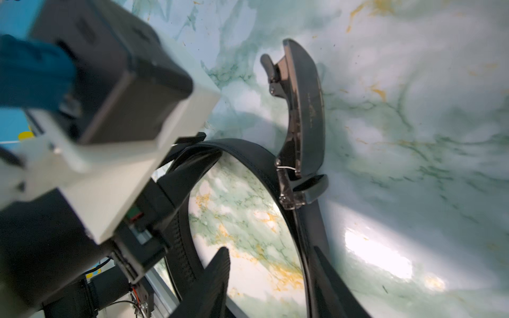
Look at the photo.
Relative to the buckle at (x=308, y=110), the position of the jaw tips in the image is lower.
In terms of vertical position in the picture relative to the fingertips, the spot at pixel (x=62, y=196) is further up.
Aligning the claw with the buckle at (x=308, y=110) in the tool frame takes 0.022m to the right and 0.067m up.
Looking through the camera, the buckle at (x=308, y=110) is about 0.090m away.
